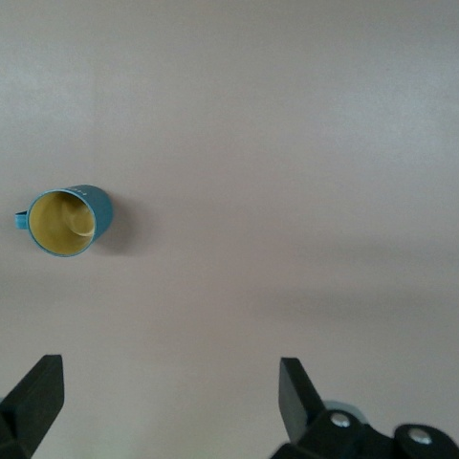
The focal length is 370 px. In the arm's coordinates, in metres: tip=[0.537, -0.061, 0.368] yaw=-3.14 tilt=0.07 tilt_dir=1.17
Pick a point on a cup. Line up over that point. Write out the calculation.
Cup: pixel (68, 220)
Spot straight below the gripper: (196, 225)
Offset right in the image: about -0.183 m
Offset up in the image: about 0.008 m
Image right, in the arm's axes = (cos(yaw), sin(yaw)) = (cos(-3.14), sin(-3.14)) = (-1.000, -0.002)
Image up, in the arm's axes = (-sin(yaw), cos(yaw)) = (0.002, -1.000)
Move = offset right * image right + offset up * image up = -0.183 * (-1.000, -0.002) + 0.008 * (0.002, -1.000) = (0.183, -0.008) m
New position = tip + move = (0.537, -0.061) + (0.183, -0.008) = (0.720, -0.069) m
Distance to move = sqrt(0.183^2 + (-0.008)^2) = 0.183 m
Lined up before moving (within 0.02 m)? 0.183 >= 0.02, so no
